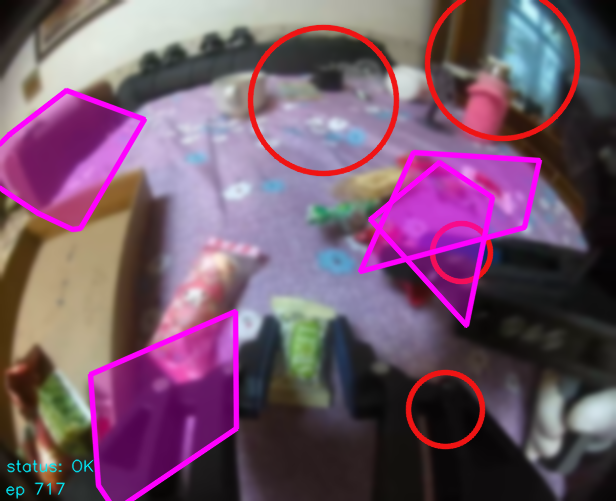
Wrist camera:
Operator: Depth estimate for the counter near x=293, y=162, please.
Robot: Depth: 22.1 cm.
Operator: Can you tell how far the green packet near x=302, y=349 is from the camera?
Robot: About 10.5 cm from the camera.
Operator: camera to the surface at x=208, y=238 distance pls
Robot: Somewhere near 16.4 cm.
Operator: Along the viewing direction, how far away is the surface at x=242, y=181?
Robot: About 20.4 cm.
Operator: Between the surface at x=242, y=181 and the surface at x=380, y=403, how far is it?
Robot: Straight line: 20.1 cm.
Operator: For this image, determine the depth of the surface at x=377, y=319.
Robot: Depth: 13.2 cm.
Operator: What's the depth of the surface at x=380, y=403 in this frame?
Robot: Estimated at 6.2 cm.
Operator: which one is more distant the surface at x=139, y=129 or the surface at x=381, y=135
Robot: It would be the surface at x=139, y=129.
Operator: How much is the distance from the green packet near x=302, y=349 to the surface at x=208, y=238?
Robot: They're about 10.8 cm apart.
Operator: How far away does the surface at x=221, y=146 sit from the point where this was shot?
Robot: Roughly 24.3 cm.
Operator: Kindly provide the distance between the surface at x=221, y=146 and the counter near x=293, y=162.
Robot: Best guess: 9.6 cm.
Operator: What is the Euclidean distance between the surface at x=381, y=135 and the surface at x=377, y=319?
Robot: It comes to 24.7 cm.
